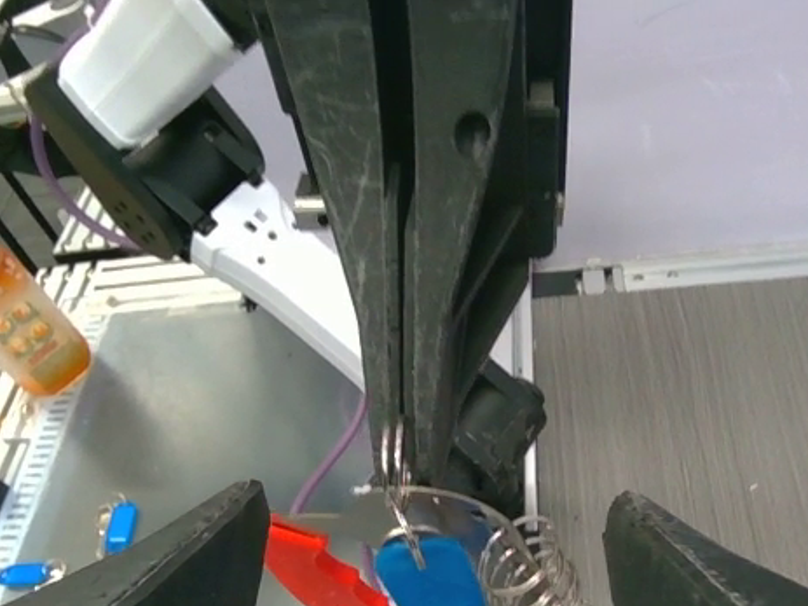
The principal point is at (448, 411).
In the camera frame (x right, y down, z forward), what are the coordinates of the coiled metal spring if the origin is placed at the point where the gripper's fingertips meet? Use cm.
2.8, 2.9, 5.1

Give the vector from the gripper fingertips to the blue tag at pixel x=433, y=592 in cm, in the camera frame with x right, y down, z forward.
0.0, 2.5, 3.2

